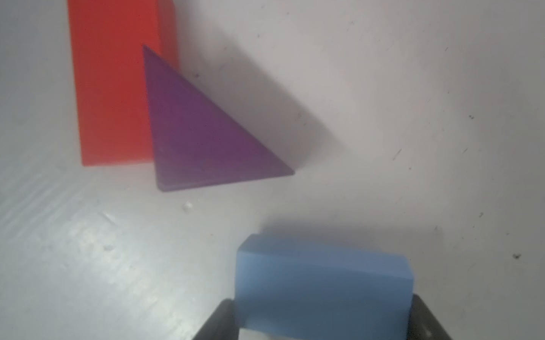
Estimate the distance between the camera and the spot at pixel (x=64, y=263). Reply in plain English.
Approximately 10 cm.
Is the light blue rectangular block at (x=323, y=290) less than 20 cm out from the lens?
Yes.
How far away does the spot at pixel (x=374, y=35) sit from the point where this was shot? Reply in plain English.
Somewhere near 10 cm.
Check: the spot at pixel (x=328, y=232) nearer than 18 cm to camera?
Yes.
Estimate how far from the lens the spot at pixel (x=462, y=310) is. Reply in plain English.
Estimated at 11 cm.
